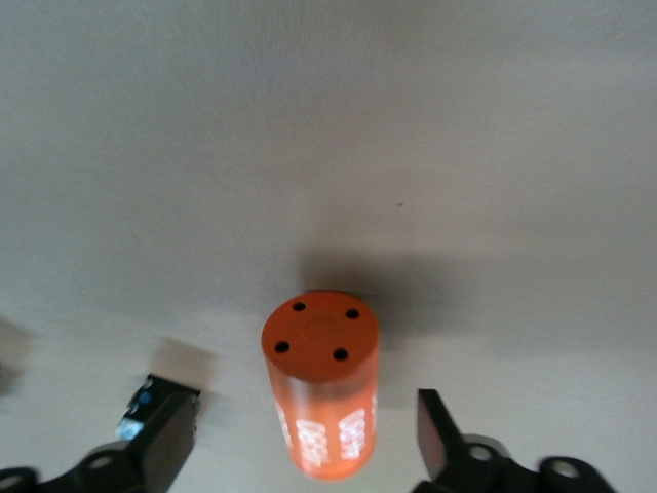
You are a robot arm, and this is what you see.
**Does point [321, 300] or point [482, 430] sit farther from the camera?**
Point [482, 430].

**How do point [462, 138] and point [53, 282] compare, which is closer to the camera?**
Point [462, 138].

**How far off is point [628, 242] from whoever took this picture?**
13.4 cm.

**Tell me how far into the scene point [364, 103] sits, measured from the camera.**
11.9 cm.

